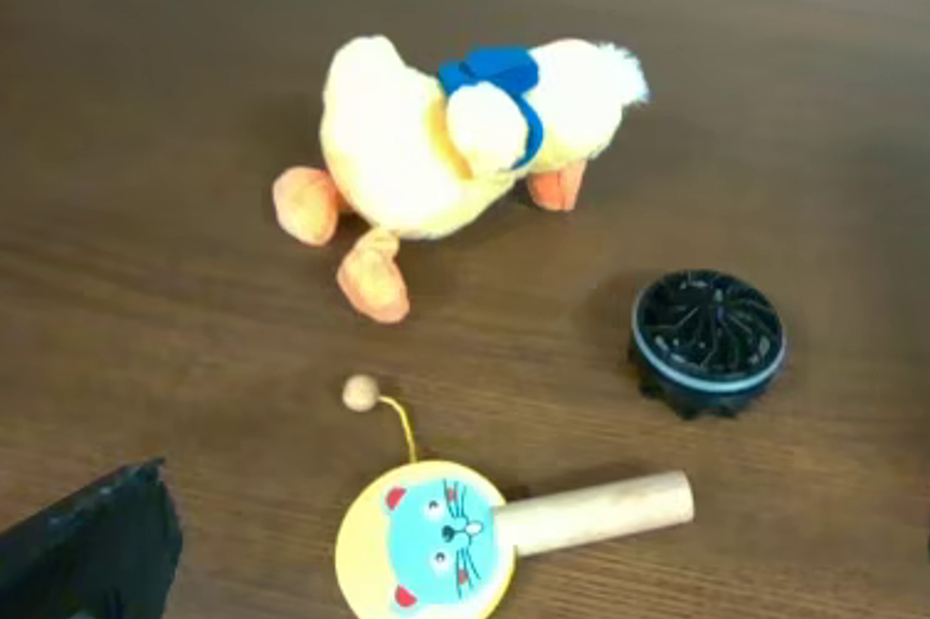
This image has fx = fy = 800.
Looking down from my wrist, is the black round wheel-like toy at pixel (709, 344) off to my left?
No

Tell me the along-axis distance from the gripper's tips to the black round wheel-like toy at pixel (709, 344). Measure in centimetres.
15.1 centimetres along the approach axis.

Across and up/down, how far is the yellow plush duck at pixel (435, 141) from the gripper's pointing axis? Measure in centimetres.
You'd move 4.3 centimetres left and 2.6 centimetres down.

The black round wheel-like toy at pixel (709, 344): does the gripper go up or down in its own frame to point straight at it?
It's down.

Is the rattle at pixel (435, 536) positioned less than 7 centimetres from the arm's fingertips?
No

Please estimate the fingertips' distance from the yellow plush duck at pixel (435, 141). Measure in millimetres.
199 millimetres away.

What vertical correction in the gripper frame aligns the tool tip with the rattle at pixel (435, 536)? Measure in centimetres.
Go 10.4 centimetres down.

